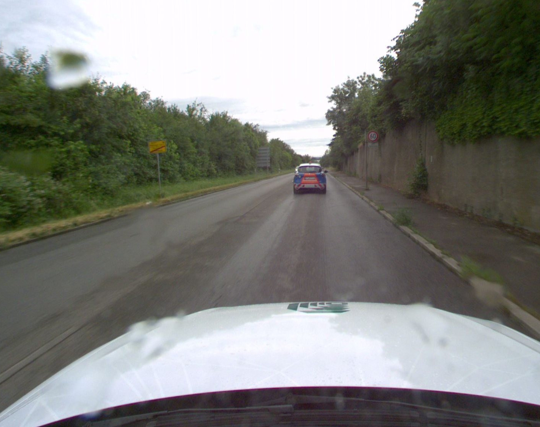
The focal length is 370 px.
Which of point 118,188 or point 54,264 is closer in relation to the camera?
point 54,264

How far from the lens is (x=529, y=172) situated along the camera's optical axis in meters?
6.73

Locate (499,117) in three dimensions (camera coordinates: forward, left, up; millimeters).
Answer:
(7216, -4916, 1996)

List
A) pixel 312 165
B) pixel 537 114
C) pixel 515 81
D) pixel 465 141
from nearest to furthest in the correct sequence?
pixel 537 114, pixel 515 81, pixel 465 141, pixel 312 165

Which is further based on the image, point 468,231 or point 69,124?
point 69,124

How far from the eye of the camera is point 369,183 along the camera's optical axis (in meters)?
24.1

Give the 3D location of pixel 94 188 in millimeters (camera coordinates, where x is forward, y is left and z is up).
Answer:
(16816, 7411, 1156)

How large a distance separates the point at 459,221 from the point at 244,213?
6.31m

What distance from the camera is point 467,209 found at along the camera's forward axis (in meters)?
9.79

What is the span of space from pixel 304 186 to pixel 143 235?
9973mm

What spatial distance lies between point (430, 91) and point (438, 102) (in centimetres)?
62

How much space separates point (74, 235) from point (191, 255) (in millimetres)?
5002

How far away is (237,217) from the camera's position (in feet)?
35.6

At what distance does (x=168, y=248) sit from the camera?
734 cm

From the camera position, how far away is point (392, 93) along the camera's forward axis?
55.1 ft

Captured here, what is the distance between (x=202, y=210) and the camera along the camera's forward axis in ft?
45.1

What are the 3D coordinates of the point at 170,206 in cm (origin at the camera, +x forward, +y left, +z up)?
(1625, 408, 38)

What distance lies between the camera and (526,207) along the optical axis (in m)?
6.88

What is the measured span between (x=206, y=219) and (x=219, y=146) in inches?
1157

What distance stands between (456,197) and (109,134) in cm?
1577

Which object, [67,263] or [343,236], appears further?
[343,236]

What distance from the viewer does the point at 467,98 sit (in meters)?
9.00

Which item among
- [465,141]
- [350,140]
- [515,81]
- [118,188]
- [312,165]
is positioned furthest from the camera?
[350,140]
